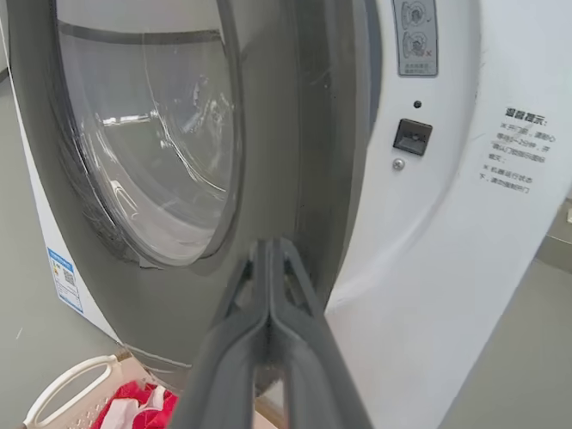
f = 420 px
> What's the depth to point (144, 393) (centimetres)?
53.5 centimetres
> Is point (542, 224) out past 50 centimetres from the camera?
no
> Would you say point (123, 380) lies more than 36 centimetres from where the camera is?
yes
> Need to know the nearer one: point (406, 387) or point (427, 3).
point (427, 3)
